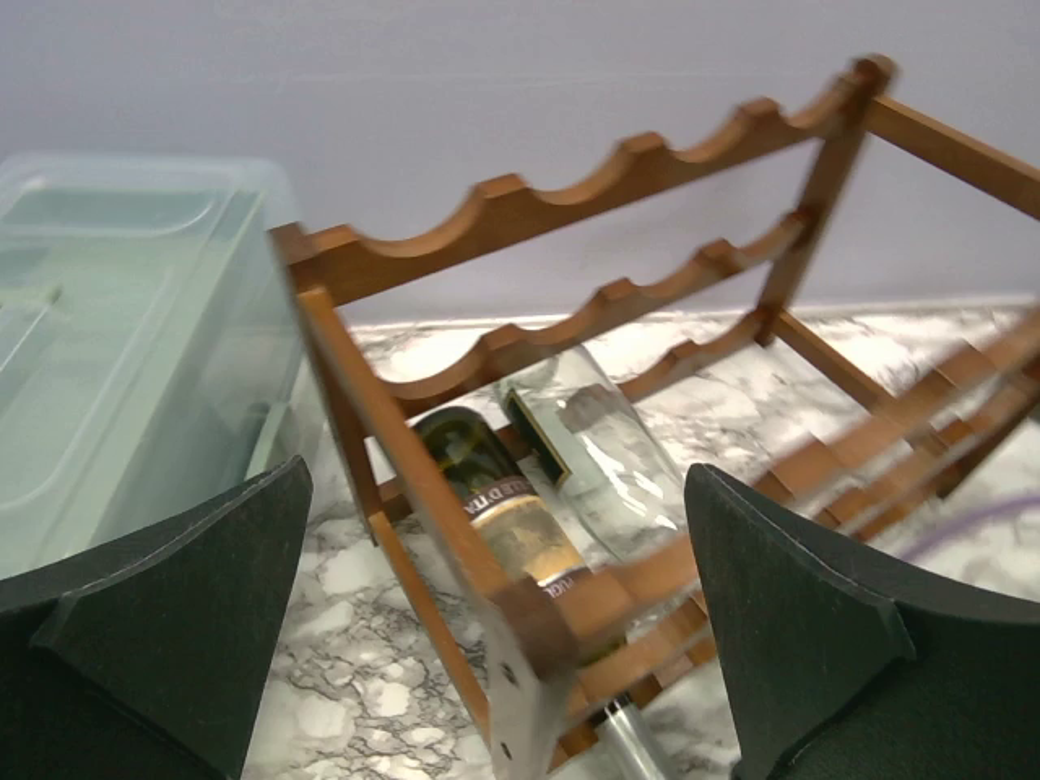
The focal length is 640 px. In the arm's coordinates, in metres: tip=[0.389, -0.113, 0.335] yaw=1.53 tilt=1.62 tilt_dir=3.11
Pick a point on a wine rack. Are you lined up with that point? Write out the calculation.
Wine rack: at (537, 706)
Going straight down, the gripper lands at: (492, 586)
Error right in the image ≈ 0.015 m
Error up in the image ≈ -0.024 m
Image right, in the arm's axes = (cos(yaw), sin(yaw)) = (cos(1.53), sin(1.53)) = (0.041, 0.999)
Image up, in the arm's axes = (-sin(yaw), cos(yaw)) = (-0.999, 0.041)
Move = error right × image right + error up × image up = 0.015 × (0.041, 0.999) + (-0.024) × (-0.999, 0.041) = (0.025, 0.014) m
New position = tip + move = (0.389, -0.113) + (0.025, 0.014) = (0.414, -0.099) m
Distance to move = √(0.025² + 0.014²) = 0.029 m
Lined up (within 0.02 m)? 0.029 ≥ 0.02, so no
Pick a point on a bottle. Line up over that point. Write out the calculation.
Bottle: at (504, 504)
Going straight down, the gripper lands at: (492, 586)
Error right in the image ≈ 0.005 m
Error up in the image ≈ 0.140 m
Image right, in the arm's axes = (cos(yaw), sin(yaw)) = (cos(1.53), sin(1.53)) = (0.041, 0.999)
Image up, in the arm's axes = (-sin(yaw), cos(yaw)) = (-0.999, 0.041)
Move = error right × image right + error up × image up = 0.005 × (0.041, 0.999) + 0.140 × (-0.999, 0.041) = (-0.140, 0.011) m
New position = tip + move = (0.389, -0.113) + (-0.140, 0.011) = (0.249, -0.102) m
Distance to move = √((-0.140)² + 0.011²) = 0.140 m
Already lined up (within 0.02 m)? 0.140 ≥ 0.02, so no
